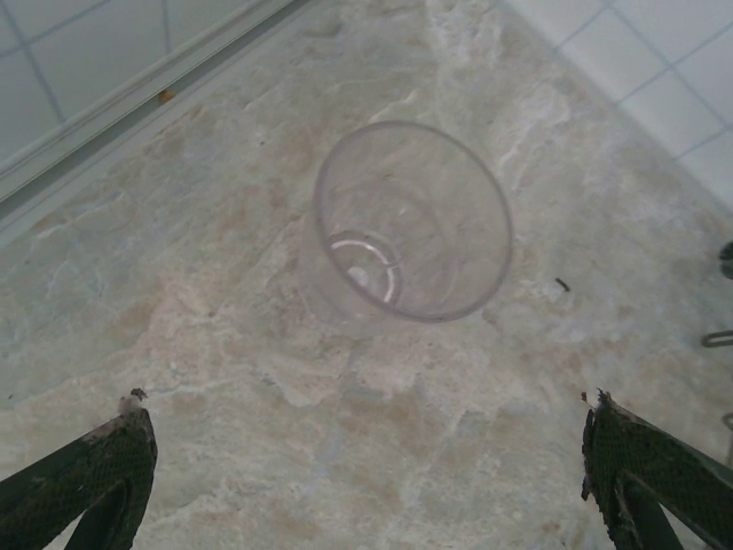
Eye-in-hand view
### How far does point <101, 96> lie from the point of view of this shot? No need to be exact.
27 cm

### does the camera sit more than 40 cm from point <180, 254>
No

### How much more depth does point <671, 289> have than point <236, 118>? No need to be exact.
8 cm

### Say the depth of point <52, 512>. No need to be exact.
7 cm

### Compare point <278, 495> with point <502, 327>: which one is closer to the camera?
Point <278, 495>

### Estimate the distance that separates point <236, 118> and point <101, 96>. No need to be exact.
8 cm

